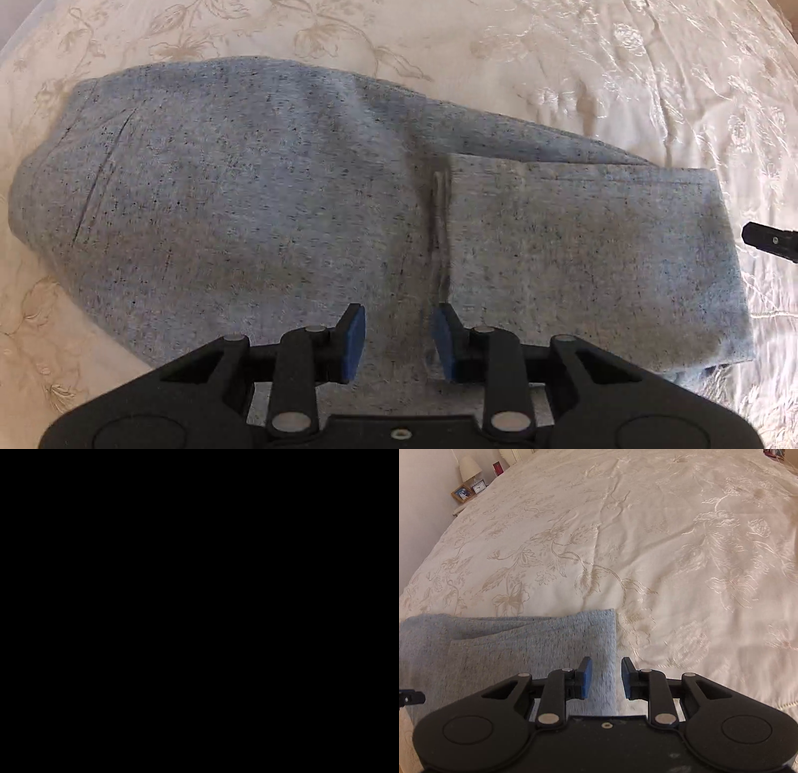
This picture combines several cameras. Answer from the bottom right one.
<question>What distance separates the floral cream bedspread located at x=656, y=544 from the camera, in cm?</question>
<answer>28.9 cm.</answer>
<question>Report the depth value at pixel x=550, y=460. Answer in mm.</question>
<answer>909 mm.</answer>
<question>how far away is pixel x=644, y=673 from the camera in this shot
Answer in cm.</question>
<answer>9.7 cm.</answer>
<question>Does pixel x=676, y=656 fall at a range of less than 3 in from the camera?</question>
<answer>No.</answer>
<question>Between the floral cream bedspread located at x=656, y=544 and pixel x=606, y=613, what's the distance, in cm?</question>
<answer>14.6 cm.</answer>
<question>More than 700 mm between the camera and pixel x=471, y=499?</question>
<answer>Yes.</answer>
